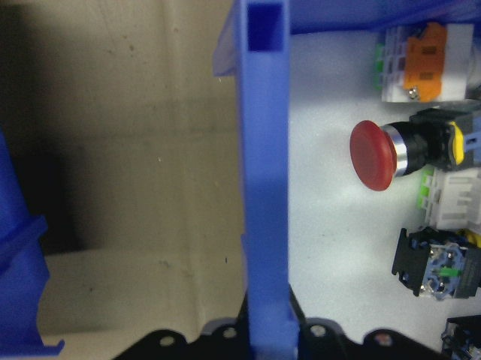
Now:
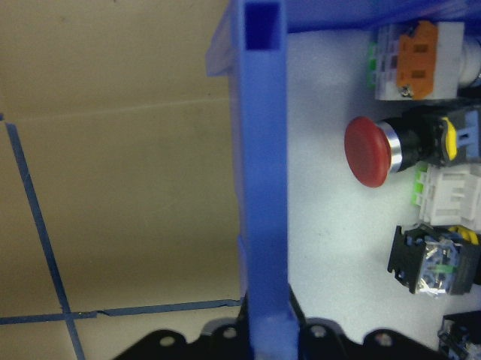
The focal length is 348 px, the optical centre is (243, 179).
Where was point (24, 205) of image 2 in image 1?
out of view
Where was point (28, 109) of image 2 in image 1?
out of view
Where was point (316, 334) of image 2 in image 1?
on the gripper
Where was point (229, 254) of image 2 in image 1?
out of view
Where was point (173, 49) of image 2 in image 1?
[139, 327]
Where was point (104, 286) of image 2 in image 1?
out of view
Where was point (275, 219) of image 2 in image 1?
moved
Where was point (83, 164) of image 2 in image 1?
out of view
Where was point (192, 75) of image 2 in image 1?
hidden
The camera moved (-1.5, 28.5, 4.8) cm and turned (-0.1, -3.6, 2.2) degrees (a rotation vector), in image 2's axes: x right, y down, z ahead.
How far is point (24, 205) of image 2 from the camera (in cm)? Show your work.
In image 1: out of view, so can't triangulate
Estimated depth ≈ 37.3 cm
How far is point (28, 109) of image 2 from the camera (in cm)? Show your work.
In image 1: out of view, so can't triangulate
Estimated depth ≈ 34.5 cm
